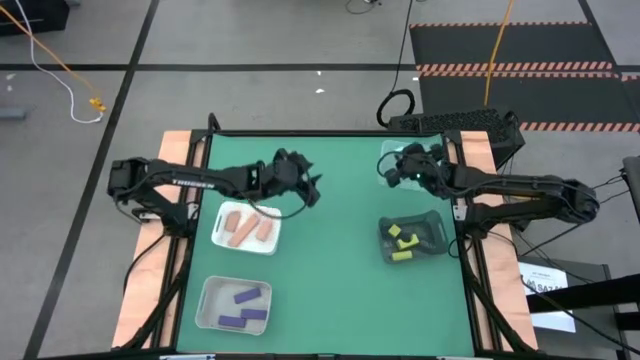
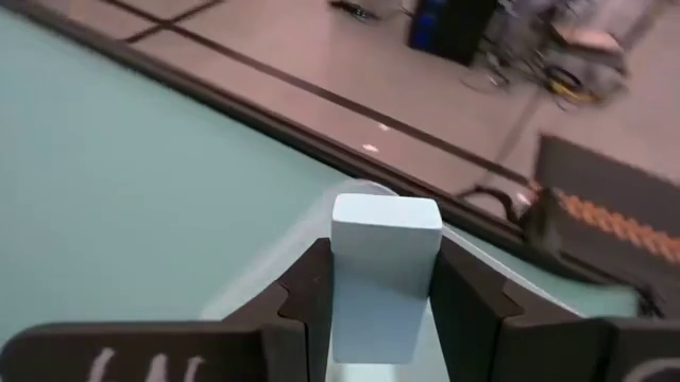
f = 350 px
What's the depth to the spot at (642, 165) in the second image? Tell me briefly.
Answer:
1.78 meters.
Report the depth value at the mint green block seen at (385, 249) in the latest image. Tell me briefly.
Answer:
Looks like 0.09 meters.
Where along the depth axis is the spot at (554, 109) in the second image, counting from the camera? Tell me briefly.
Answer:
2.01 meters, roughly.
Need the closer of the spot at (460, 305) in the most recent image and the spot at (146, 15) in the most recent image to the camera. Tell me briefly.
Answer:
The spot at (460, 305) in the most recent image is nearer.
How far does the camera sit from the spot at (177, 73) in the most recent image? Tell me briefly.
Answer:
Approximately 0.37 meters.
